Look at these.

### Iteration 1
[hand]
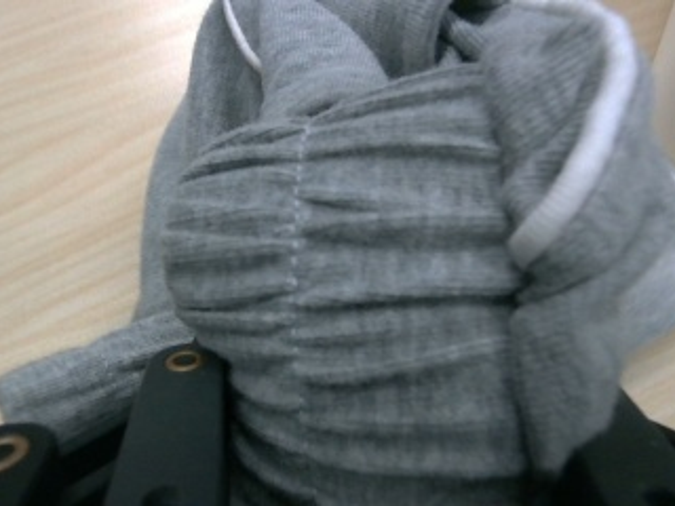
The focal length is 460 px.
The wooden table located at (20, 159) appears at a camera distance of 17.8 centimetres.
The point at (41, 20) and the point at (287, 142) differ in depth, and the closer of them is the point at (287, 142).
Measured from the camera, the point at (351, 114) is 7.3 centimetres away.

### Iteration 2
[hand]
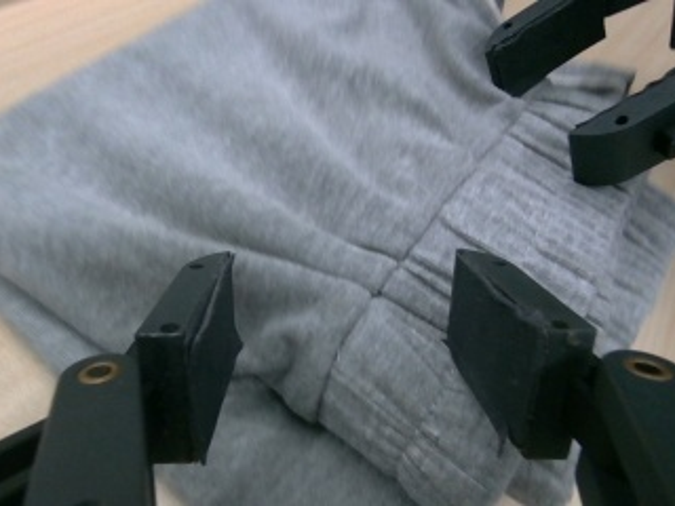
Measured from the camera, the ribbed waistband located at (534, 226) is 12.3 centimetres away.

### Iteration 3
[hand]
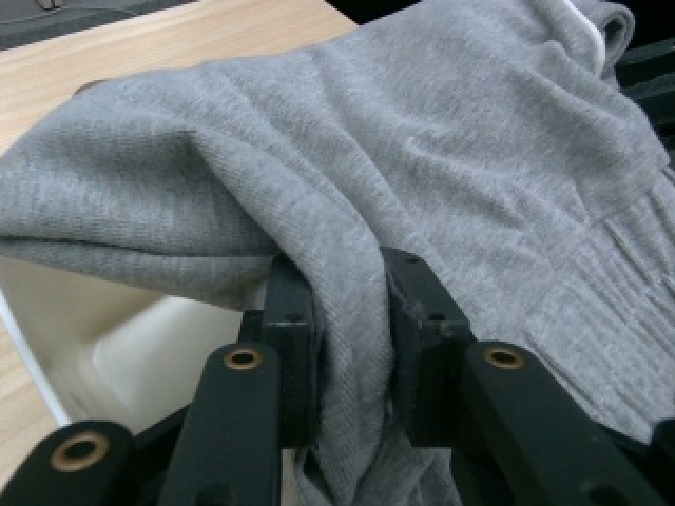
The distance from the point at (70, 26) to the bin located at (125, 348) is 157.4 centimetres.
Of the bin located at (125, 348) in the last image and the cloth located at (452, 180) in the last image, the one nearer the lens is the cloth.
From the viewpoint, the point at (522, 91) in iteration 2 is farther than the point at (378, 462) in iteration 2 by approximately 7.5 centimetres.
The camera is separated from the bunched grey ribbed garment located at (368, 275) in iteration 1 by 6.4 centimetres.
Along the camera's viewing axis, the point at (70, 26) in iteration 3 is 138.2 centimetres out.
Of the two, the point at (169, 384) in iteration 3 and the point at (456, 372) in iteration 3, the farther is the point at (169, 384) in iteration 3.
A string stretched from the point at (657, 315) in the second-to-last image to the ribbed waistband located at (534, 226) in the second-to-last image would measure 7.8 centimetres.
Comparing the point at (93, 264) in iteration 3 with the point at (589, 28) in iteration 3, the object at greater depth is the point at (589, 28) in iteration 3.
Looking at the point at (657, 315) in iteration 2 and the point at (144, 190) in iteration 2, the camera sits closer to the point at (144, 190) in iteration 2.
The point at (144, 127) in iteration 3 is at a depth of 9.1 centimetres.
